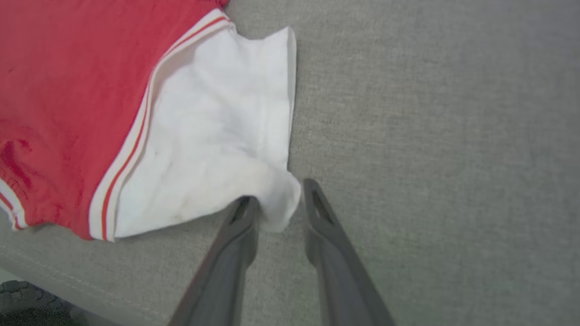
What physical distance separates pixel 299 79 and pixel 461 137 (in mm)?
92

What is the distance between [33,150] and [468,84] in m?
0.27

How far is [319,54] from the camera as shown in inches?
6.39

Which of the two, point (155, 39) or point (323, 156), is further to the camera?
point (155, 39)

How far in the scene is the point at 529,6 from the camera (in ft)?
0.53

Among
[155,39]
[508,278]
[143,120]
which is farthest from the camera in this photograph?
[155,39]

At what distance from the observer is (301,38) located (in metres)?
0.17

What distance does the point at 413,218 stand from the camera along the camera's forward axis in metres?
0.13

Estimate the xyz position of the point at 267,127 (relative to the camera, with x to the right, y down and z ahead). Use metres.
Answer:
(-0.013, -0.020, 0.146)

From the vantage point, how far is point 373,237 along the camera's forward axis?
4.97 inches

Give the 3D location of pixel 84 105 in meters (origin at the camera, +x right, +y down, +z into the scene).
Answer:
(-0.135, -0.038, 0.165)

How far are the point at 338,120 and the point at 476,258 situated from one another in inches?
3.65

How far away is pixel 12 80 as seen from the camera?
177 millimetres

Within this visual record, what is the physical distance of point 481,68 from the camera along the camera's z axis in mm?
149

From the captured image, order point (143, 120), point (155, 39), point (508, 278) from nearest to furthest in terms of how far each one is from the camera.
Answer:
1. point (508, 278)
2. point (143, 120)
3. point (155, 39)

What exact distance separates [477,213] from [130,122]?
0.20 metres

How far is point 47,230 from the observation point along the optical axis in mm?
154

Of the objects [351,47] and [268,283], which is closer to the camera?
[268,283]

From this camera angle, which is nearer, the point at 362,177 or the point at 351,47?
the point at 362,177

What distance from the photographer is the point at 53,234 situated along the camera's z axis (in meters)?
0.15

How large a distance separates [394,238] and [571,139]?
0.10m

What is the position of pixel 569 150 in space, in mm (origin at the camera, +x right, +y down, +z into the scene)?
(137, -6, 129)

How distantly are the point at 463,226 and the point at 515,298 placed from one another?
3.7cm
